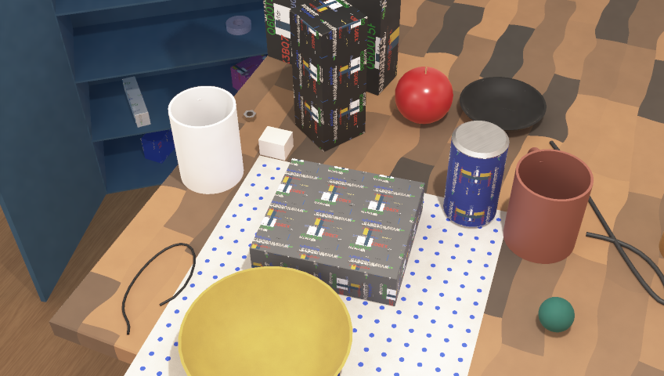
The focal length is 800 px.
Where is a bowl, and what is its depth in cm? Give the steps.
Location: (503, 103)
Endpoints: (463, 89), (543, 116)
Span in pixels = sqrt((543 - 463)^2 + (116 - 89)^2) = 84 px
True span: about 11.9 cm
Depth = focal length * true span / span in pixels = 800 * 11.9 / 84 = 113.3 cm
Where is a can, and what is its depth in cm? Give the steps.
Location: (475, 173)
Endpoints: (469, 227), (482, 121)
Span in pixels = sqrt((482 - 469)^2 + (227 - 121)^2) = 107 px
True span: about 13.2 cm
Depth = focal length * true span / span in pixels = 800 * 13.2 / 107 = 98.7 cm
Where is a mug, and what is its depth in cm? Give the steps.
Location: (542, 217)
Endpoints: (530, 261), (561, 151)
Span in pixels = sqrt((561 - 530)^2 + (261 - 151)^2) = 114 px
True span: about 13.4 cm
Depth = focal length * true span / span in pixels = 800 * 13.4 / 114 = 94.0 cm
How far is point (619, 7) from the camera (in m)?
1.348
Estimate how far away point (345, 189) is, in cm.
96.8
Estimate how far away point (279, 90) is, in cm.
119.2
